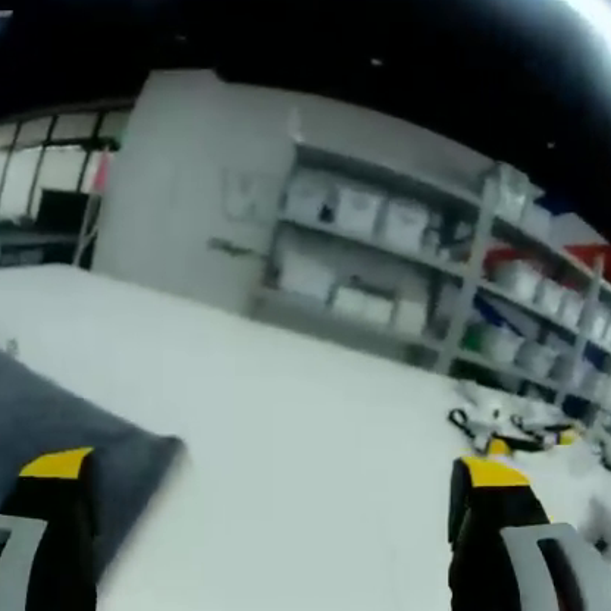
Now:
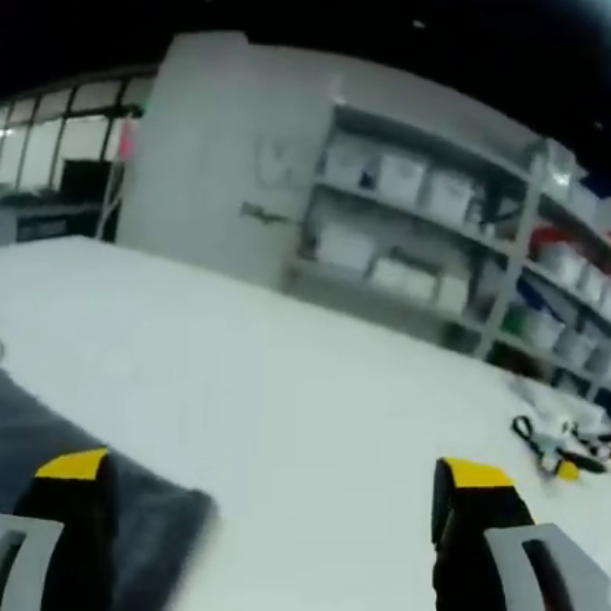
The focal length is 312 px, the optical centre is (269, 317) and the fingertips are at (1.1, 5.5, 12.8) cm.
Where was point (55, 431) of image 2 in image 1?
[66, 403]
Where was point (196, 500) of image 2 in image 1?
[168, 442]
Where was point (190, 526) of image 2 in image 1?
[164, 456]
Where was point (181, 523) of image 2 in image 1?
[158, 455]
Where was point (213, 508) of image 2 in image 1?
[183, 447]
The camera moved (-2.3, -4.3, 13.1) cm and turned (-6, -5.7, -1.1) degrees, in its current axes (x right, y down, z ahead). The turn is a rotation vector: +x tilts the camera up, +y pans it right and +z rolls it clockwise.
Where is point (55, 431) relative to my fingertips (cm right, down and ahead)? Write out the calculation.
Match in image 1: (66, 403)
Lens distortion: too large to triangulate
Estimated depth ≈ 24.1 cm
Right of the camera ≈ -21.3 cm
Down from the camera ≈ 11.3 cm
Offset = (right, down, depth) - fingertips = (-21.3, 11.3, 24.1) - (1.1, 5.5, 12.8) = (-22.4, 5.8, 11.3) cm
If I closed now, would that point be between the fingertips? no
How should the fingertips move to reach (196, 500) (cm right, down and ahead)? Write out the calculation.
Match in image 1: (168, 442)
Lens distortion: too large to triangulate
Estimated depth ≈ 21.5 cm
Right of the camera ≈ -5.9 cm
Down from the camera ≈ 14.7 cm
Offset = (right, down, depth) - fingertips = (-5.9, 14.7, 21.5) - (1.1, 5.5, 12.8) = (-7.0, 9.2, 8.7) cm
If I closed now, would that point be between the fingertips? no
